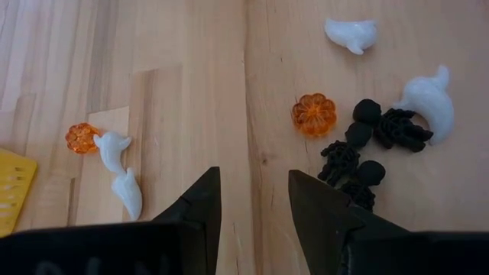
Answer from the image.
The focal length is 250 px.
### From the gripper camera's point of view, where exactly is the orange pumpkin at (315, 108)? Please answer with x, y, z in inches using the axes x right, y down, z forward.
[1.4, -0.7, 5.1]

